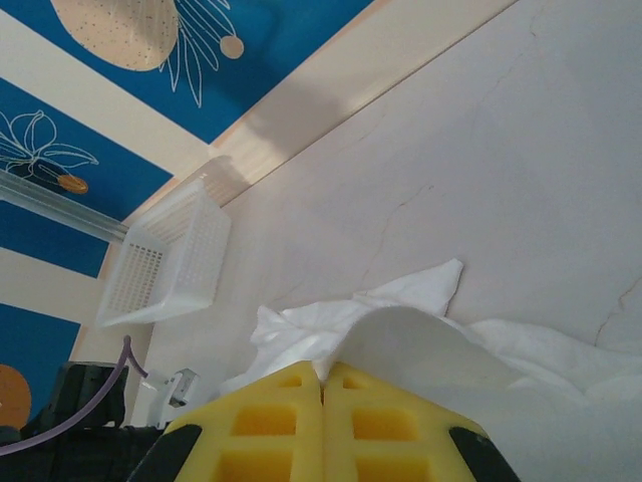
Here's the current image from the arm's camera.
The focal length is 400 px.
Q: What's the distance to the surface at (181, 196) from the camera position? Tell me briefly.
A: 801 mm, roughly.
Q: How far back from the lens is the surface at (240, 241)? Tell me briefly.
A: 756 mm or so.
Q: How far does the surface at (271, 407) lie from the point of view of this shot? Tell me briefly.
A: Close to 72 mm.
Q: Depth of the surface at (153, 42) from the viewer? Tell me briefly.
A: Roughly 566 mm from the viewpoint.
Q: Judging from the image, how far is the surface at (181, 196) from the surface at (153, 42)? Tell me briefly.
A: Approximately 309 mm.
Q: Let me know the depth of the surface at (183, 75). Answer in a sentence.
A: It's about 610 mm away.
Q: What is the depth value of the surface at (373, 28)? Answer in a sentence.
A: It's roughly 544 mm from the lens.
